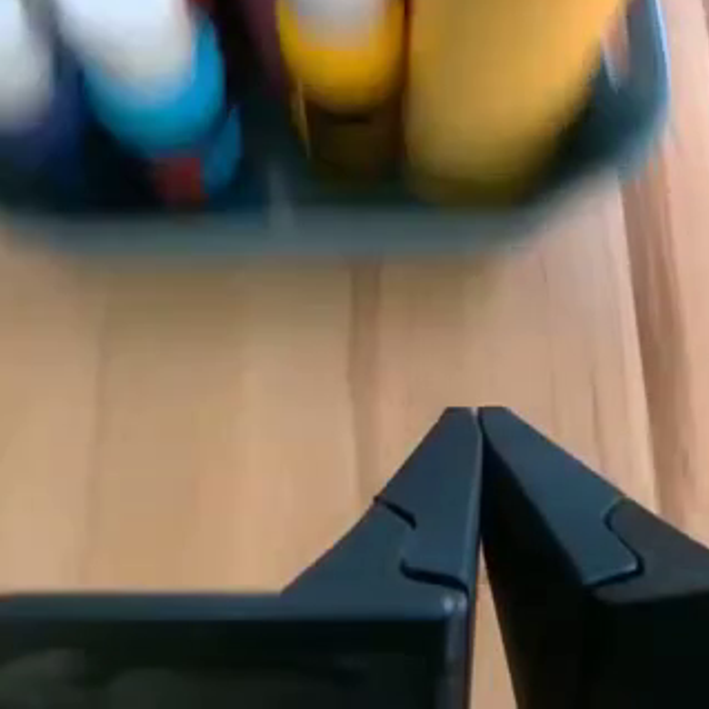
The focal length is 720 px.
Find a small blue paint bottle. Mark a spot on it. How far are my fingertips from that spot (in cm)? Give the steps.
Where the fingertips would meet: at (487, 432), depth: about 10.9 cm
Small blue paint bottle: at (141, 38), depth: about 15.5 cm
Forward = object depth - fingertip depth = 15.5 - 10.9 = 4.6 cm
Right of the fingertips: about -7.1 cm
Down from the fingertips: about -7.7 cm
Total distance = sqrt(forward^2 + right^2 + down^2) = sqrt(4.6^2 + (-7.1)^2 + (-7.7)^2) = 11.4 cm
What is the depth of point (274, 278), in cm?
24.6
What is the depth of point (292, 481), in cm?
22.6
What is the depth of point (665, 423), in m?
0.239
